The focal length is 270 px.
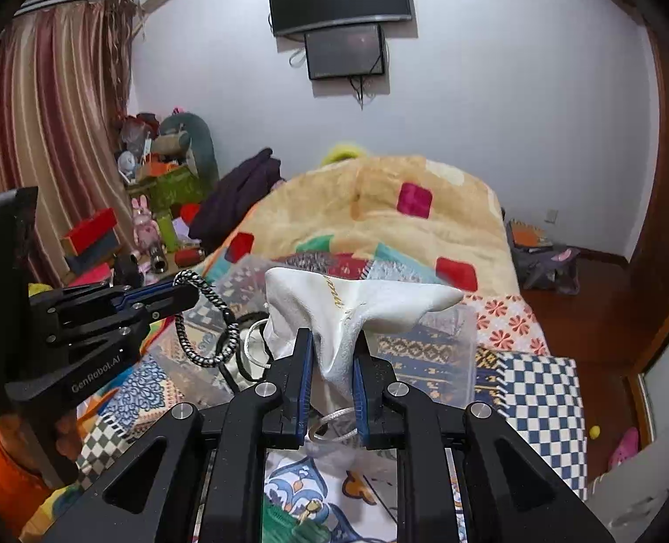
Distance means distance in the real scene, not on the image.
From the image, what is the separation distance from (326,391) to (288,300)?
1.95 inches

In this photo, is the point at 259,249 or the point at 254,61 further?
the point at 254,61

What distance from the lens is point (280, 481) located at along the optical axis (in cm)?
17.0

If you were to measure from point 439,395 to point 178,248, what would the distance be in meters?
1.082

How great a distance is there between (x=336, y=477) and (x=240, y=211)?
76.8 cm

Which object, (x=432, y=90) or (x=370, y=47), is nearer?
(x=370, y=47)

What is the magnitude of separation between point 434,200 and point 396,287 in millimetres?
599

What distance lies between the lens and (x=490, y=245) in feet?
1.896

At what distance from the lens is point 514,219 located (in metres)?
1.346

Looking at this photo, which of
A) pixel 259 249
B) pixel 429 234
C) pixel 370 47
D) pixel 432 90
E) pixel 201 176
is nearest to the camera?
pixel 429 234

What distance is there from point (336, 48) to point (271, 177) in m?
0.812

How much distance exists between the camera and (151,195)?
4.303ft

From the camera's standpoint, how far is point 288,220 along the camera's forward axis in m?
0.709

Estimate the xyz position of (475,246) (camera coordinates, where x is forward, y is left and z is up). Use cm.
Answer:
(57.0, -32.9, 5.8)

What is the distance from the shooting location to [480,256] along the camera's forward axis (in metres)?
0.542

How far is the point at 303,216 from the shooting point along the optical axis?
0.707 metres

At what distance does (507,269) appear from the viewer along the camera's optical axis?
1.701ft

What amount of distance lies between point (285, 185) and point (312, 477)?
2.563 feet

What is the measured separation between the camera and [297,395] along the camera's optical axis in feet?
0.246

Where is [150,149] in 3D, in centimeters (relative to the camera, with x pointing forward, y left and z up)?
(136.8, 122.1, 82.0)

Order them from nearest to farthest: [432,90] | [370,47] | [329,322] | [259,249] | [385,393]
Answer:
[385,393], [329,322], [259,249], [370,47], [432,90]

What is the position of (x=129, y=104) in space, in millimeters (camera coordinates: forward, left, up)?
(1357, 1603, 1322)

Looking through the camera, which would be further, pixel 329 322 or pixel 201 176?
pixel 201 176
